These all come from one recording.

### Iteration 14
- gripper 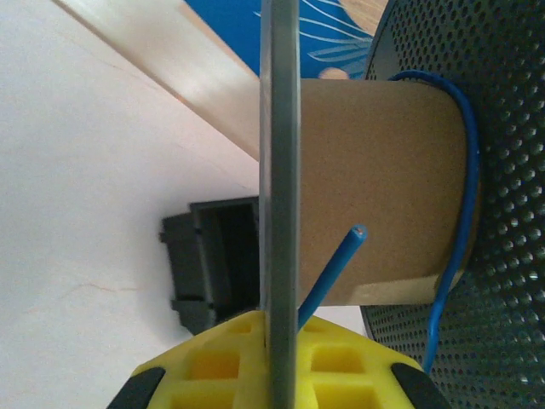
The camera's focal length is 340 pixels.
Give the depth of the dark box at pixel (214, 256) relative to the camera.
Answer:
About 50.7 cm.
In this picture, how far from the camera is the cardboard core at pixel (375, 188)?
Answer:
About 9.1 cm.

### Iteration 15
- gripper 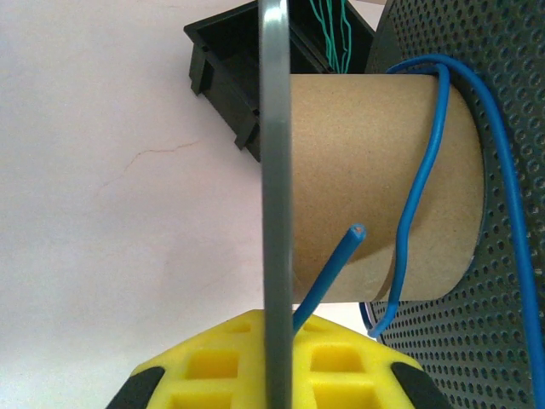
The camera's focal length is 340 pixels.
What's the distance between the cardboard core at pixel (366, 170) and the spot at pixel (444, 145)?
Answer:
About 2.5 cm.
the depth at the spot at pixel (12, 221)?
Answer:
About 31.7 cm.

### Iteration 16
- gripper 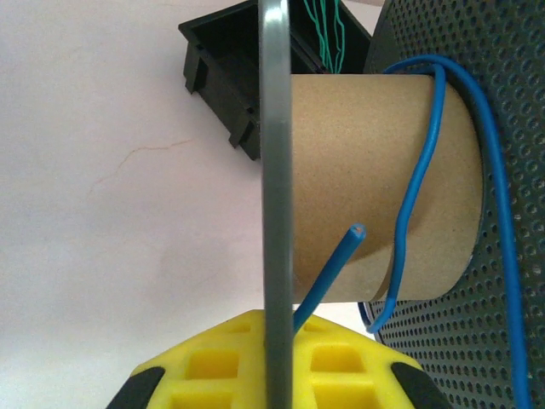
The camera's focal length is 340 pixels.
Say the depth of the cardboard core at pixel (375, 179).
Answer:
About 9.3 cm.
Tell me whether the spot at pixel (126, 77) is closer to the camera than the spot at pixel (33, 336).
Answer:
No.
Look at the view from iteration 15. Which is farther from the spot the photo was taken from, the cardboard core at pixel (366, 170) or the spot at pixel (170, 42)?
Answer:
The spot at pixel (170, 42).
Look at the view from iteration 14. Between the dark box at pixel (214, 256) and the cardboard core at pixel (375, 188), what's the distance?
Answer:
About 44.0 cm.

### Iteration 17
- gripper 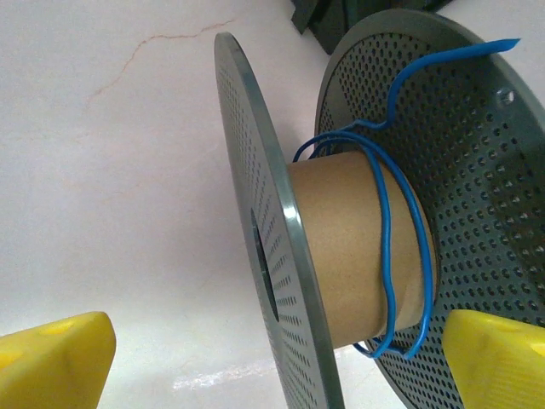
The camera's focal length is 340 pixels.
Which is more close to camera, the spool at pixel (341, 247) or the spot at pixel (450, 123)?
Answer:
The spot at pixel (450, 123).
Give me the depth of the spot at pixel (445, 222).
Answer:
About 11.7 cm.
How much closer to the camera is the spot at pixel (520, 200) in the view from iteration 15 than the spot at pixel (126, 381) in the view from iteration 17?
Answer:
16.1 cm.
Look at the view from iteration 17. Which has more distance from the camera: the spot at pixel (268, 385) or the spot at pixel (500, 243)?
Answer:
The spot at pixel (268, 385).
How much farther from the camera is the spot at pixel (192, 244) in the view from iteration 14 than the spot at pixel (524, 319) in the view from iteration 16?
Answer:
31.9 cm.
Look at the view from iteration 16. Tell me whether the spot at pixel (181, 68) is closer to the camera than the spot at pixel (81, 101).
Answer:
No.
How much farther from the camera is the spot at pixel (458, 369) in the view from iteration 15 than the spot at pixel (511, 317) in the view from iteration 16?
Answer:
2.7 cm.
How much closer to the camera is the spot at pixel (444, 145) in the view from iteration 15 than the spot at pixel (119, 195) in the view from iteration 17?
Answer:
14.5 cm.
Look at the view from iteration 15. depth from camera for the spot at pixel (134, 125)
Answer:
About 38.6 cm.
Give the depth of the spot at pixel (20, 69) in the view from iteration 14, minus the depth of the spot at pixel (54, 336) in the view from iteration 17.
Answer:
27.0 cm.
